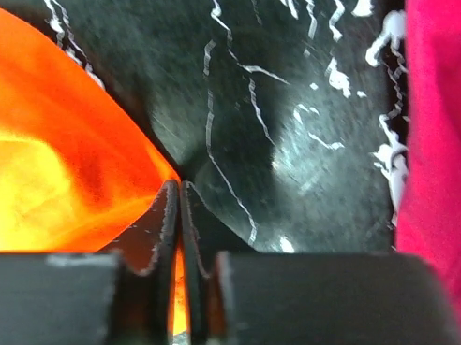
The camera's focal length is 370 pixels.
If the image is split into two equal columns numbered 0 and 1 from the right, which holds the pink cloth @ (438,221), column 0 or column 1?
column 0
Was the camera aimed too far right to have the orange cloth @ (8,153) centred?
yes
